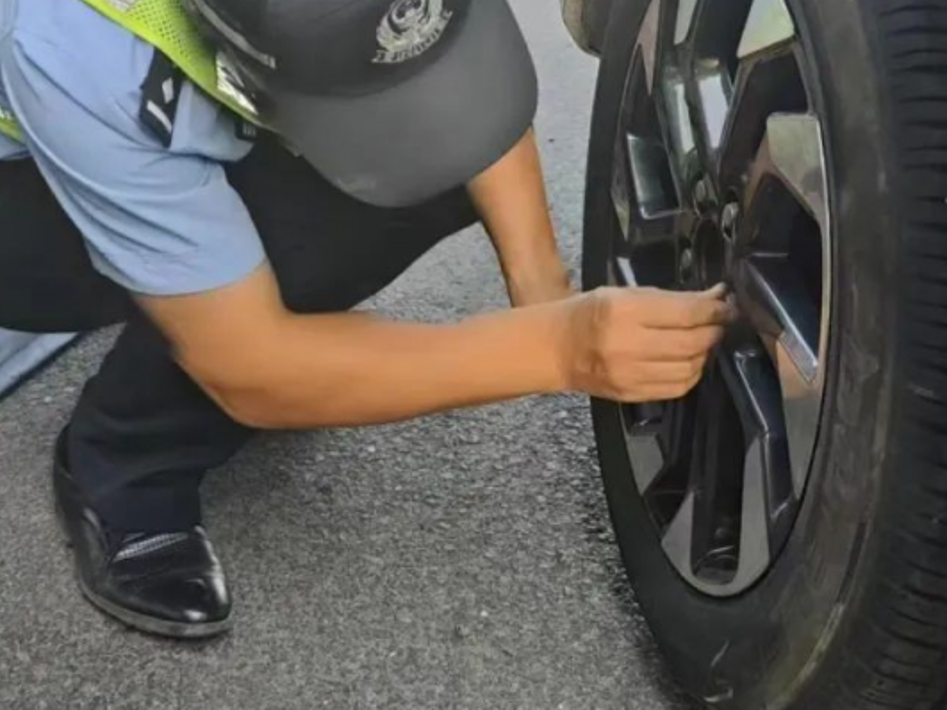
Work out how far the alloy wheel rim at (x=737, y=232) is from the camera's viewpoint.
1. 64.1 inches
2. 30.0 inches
1
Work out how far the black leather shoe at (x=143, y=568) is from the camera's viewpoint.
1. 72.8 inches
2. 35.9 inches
1
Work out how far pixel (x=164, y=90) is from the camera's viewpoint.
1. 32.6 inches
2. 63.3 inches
2
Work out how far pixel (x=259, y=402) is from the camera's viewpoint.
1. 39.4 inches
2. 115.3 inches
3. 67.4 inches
3
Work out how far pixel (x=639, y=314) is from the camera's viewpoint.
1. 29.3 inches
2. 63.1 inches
2
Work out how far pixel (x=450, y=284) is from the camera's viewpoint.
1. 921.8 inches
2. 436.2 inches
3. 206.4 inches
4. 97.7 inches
4
